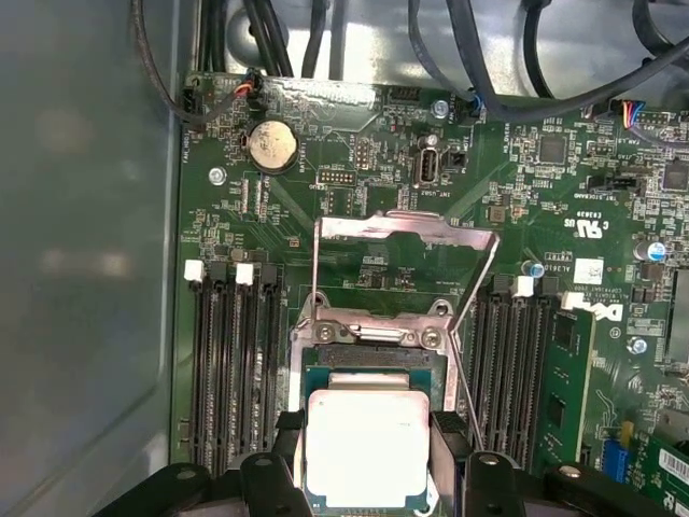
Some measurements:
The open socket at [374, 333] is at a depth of 0.19 metres.
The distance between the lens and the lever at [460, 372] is 0.19 metres.
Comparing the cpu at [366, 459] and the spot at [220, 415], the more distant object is the spot at [220, 415].
